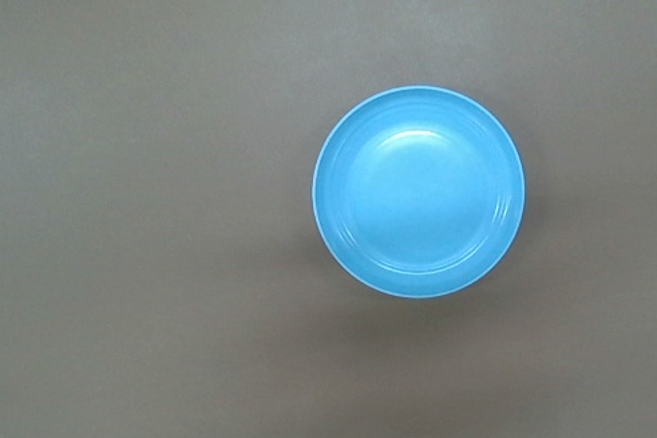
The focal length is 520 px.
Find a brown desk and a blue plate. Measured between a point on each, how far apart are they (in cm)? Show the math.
Brown desk: at (166, 279), depth ≈ 53.2 cm
Blue plate: at (420, 190), depth ≈ 50.1 cm
Difference in the image plane ≈ 27.4 cm
Depth difference = 53.2 - 50.1 = 3.1 cm
Distance = sqrt(difference in the image plane^2 + depth difference^2) = sqrt(27.4^2 + 3.1^2) = 27.6 cm
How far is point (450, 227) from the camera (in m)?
0.509
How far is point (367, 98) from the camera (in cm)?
48.1
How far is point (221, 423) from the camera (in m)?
0.578
